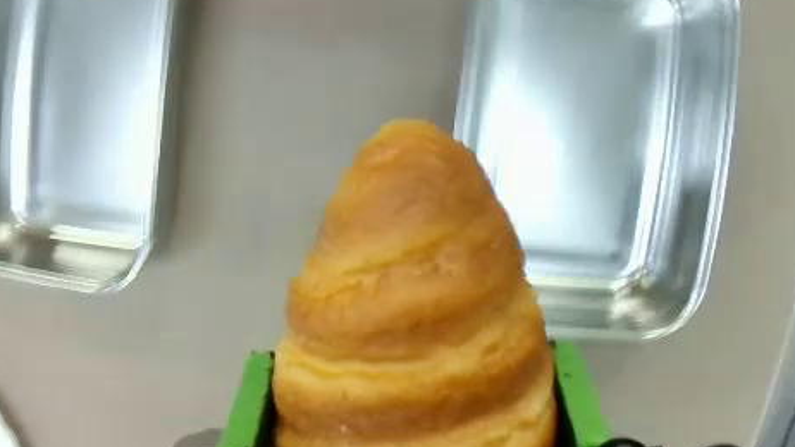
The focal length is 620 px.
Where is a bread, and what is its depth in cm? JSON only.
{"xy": [415, 358], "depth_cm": 11.6}
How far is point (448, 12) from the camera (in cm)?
30.6
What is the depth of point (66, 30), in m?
0.314
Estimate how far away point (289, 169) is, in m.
0.324
